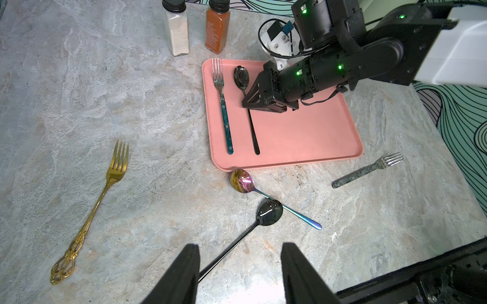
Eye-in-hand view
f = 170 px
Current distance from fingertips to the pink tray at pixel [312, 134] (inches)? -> 14.7
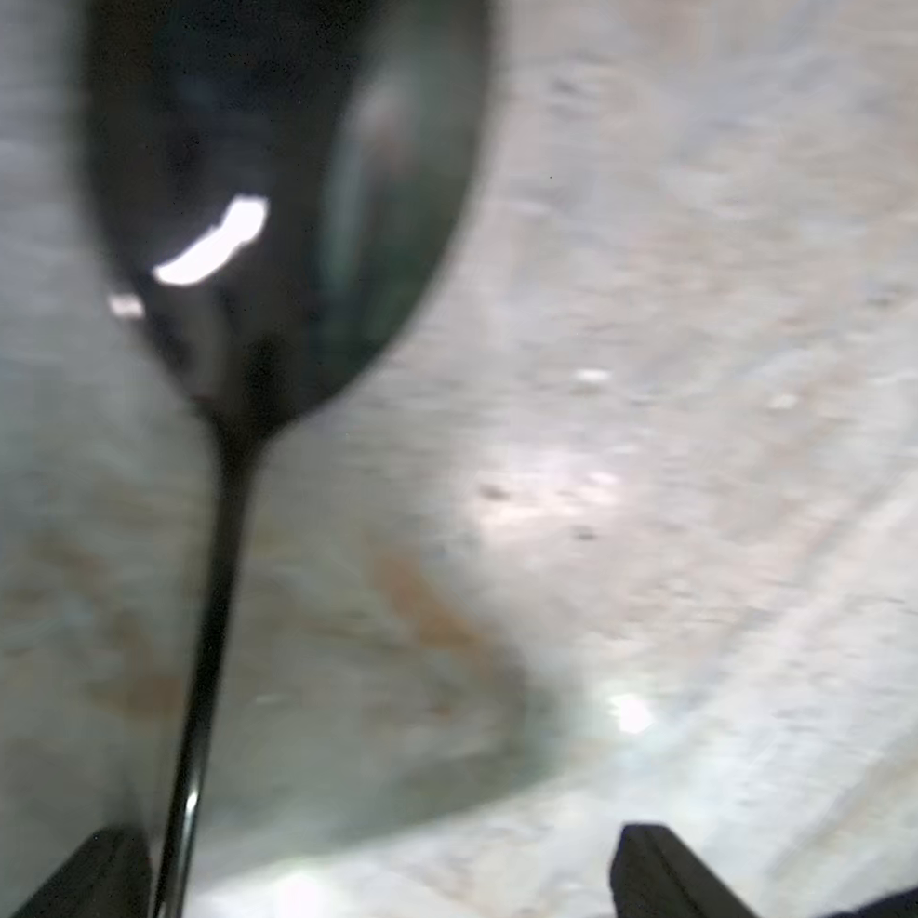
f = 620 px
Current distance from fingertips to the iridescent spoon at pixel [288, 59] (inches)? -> 3.9
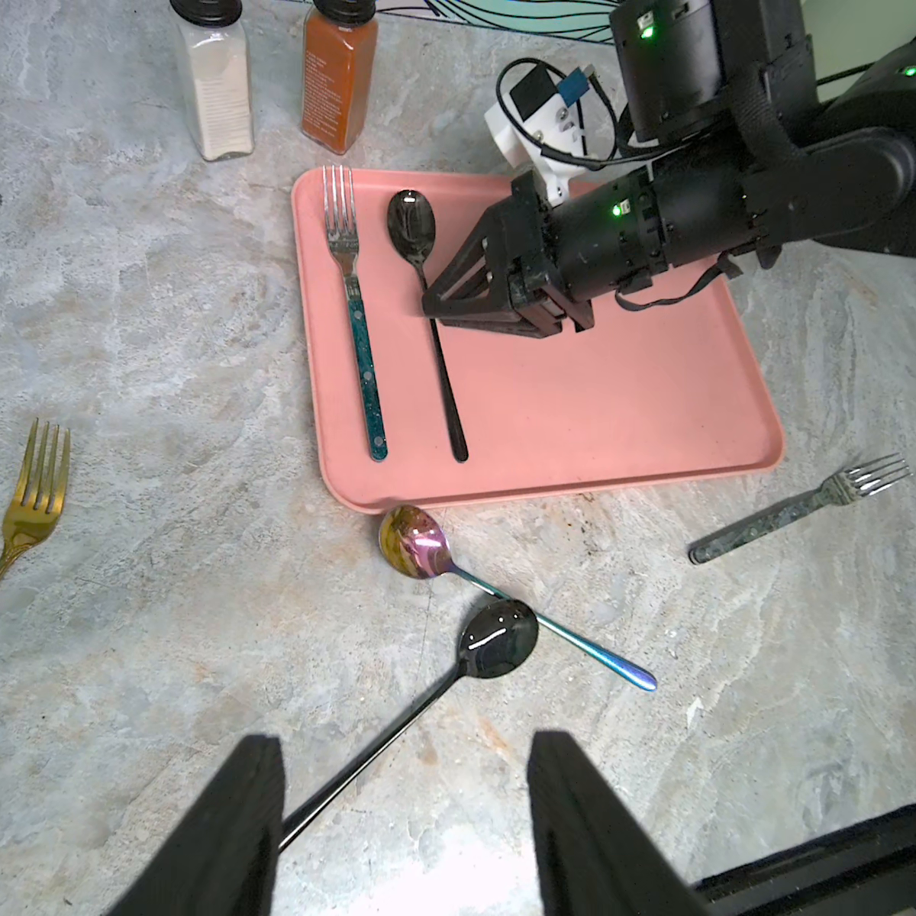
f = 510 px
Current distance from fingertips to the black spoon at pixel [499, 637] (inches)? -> 8.9
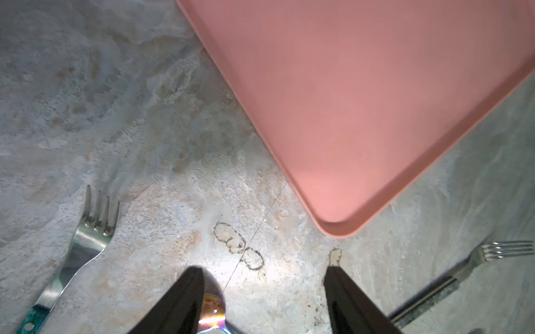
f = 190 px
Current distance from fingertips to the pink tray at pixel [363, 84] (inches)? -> 7.3
